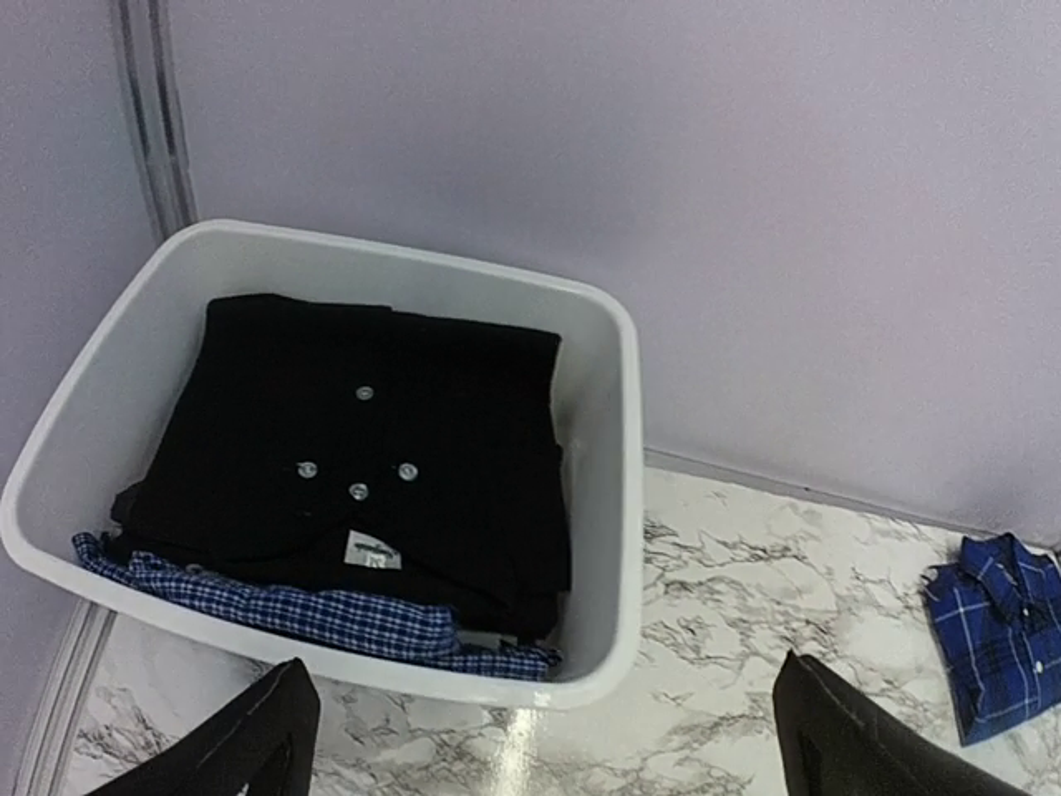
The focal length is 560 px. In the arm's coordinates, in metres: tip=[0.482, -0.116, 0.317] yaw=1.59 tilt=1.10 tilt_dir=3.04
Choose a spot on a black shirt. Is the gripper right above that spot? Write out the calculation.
Black shirt: pixel (365, 433)
Spot straight below the gripper: (446, 753)
Gap right in the image ≈ -0.072 m
Gap up in the image ≈ 0.190 m
Image right, in the arm's axes = (cos(yaw), sin(yaw)) = (cos(1.59), sin(1.59)) = (-0.019, 1.000)
Image up, in the arm's axes = (-sin(yaw), cos(yaw)) = (-1.000, -0.019)
Move = gap right × image right + gap up × image up = -0.072 × (-0.019, 1.000) + 0.190 × (-1.000, -0.019) = (-0.189, -0.076) m
Goal = tip + move = (0.482, -0.116) + (-0.189, -0.076) = (0.293, -0.192) m
Length of the move = √((-0.189)² + (-0.076)²) = 0.204 m
Lined up (within 0.02 m)? 0.204 ≥ 0.02, so no
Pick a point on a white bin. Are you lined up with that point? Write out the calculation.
White bin: pixel (604, 548)
Spot straight below the gripper: (446, 753)
Gap right in the image ≈ 0.070 m
Gap up in the image ≈ 0.105 m
Image right, in the arm's axes = (cos(yaw), sin(yaw)) = (cos(1.59), sin(1.59)) = (-0.019, 1.000)
Image up, in the arm's axes = (-sin(yaw), cos(yaw)) = (-1.000, -0.019)
Move = gap right × image right + gap up × image up = 0.070 × (-0.019, 1.000) + 0.105 × (-1.000, -0.019) = (-0.106, 0.068) m
Goal = tip + move = (0.482, -0.116) + (-0.106, 0.068) = (0.376, -0.048) m
Length of the move = √((-0.106)² + 0.068²) = 0.126 m
Lined up (within 0.02 m)? 0.126 ≥ 0.02, so no
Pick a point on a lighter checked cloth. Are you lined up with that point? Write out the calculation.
Lighter checked cloth: pixel (315, 614)
Spot straight below the gripper: (446, 753)
Gap right in the image ≈ -0.072 m
Gap up in the image ≈ 0.050 m
Image right, in the arm's axes = (cos(yaw), sin(yaw)) = (cos(1.59), sin(1.59)) = (-0.019, 1.000)
Image up, in the arm's axes = (-sin(yaw), cos(yaw)) = (-1.000, -0.019)
Move = gap right × image right + gap up × image up = -0.072 × (-0.019, 1.000) + 0.050 × (-1.000, -0.019) = (-0.049, -0.073) m
Goal = tip + move = (0.482, -0.116) + (-0.049, -0.073) = (0.433, -0.189) m
Length of the move = √((-0.049)² + (-0.073)²) = 0.088 m
Lined up (within 0.02 m)? 0.088 ≥ 0.02, so no
